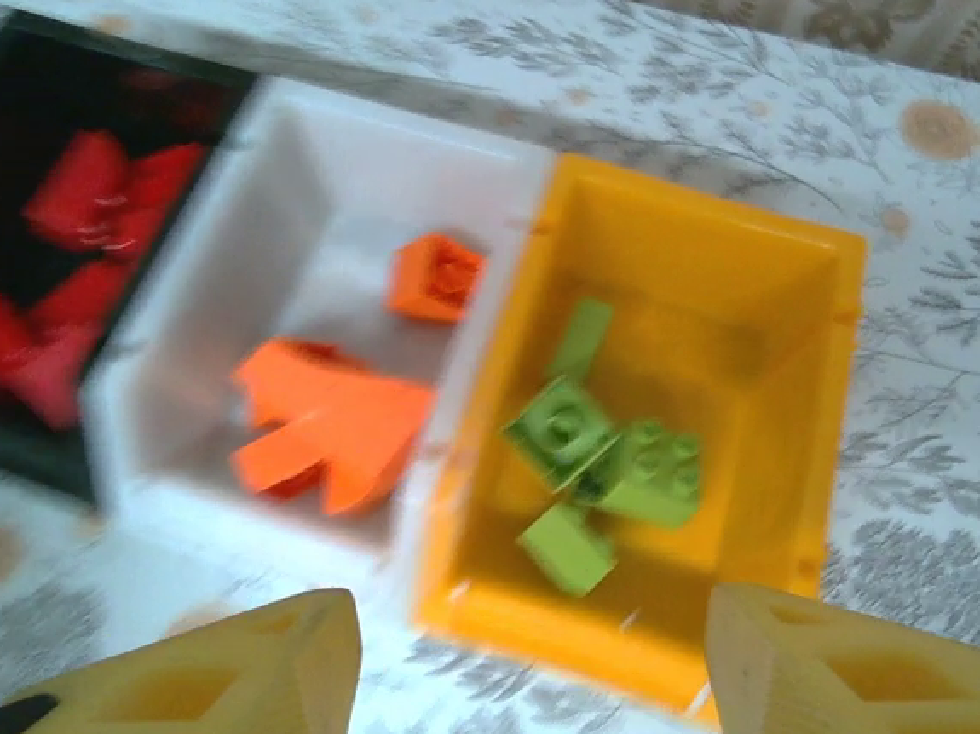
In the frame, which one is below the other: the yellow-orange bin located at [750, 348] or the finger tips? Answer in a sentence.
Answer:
In the frame, the finger tips are below the yellow-orange bin located at [750, 348].
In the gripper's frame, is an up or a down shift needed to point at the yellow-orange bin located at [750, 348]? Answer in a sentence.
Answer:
In gripper coordinates, the vertical direction toward the yellow-orange bin located at [750, 348] is down.
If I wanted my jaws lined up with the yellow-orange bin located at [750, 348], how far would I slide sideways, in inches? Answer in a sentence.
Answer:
In the left-right direction, the yellow-orange bin located at [750, 348] is displaced from the claw by 4.1 inches to the right.
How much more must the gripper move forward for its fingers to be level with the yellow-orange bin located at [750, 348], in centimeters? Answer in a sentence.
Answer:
Depth-wise, along the approach, the yellow-orange bin located at [750, 348] lies in front of the fingers by 21.1 centimeters.
